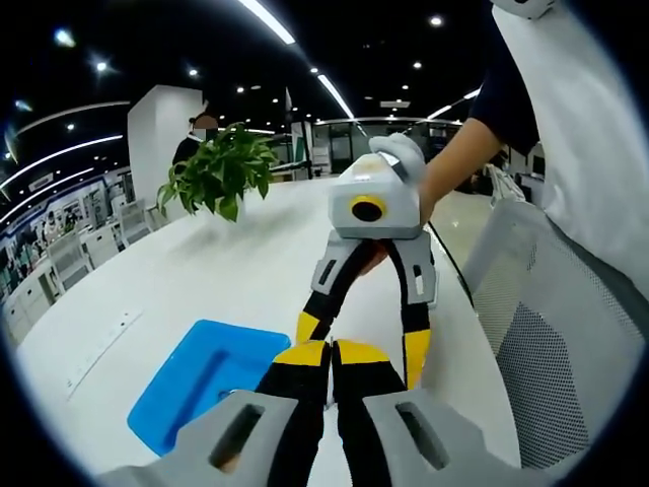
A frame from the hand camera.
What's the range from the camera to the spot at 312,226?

About 62.6 cm

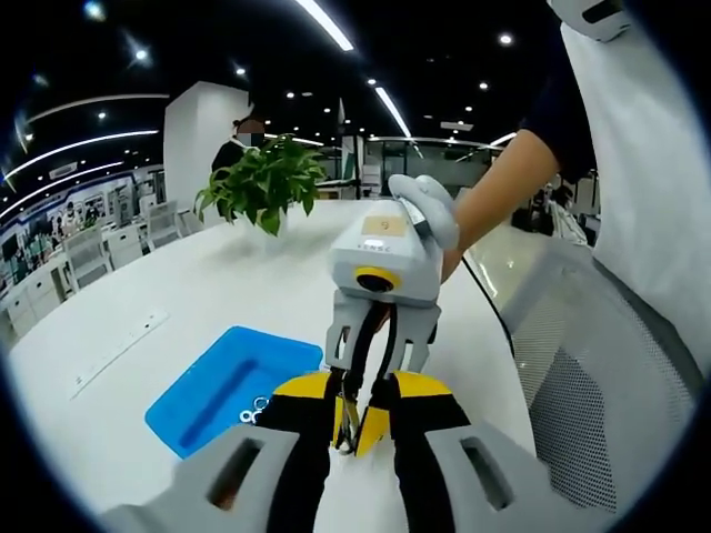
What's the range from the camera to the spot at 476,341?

About 29.2 cm

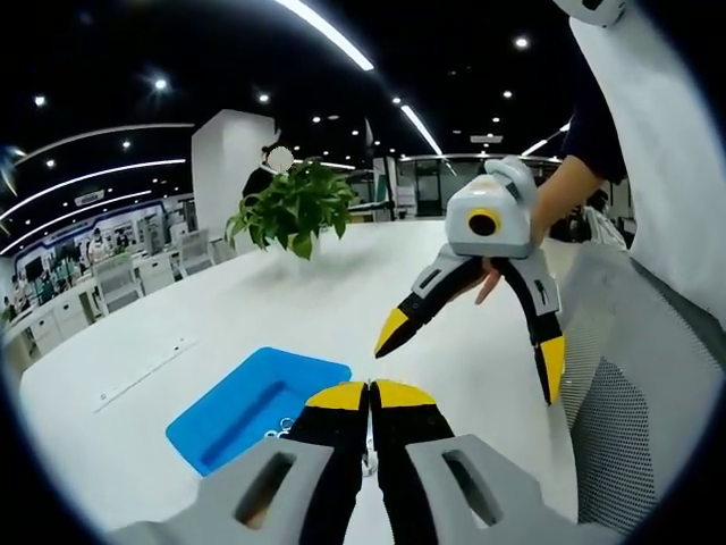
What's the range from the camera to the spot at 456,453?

About 4.9 cm

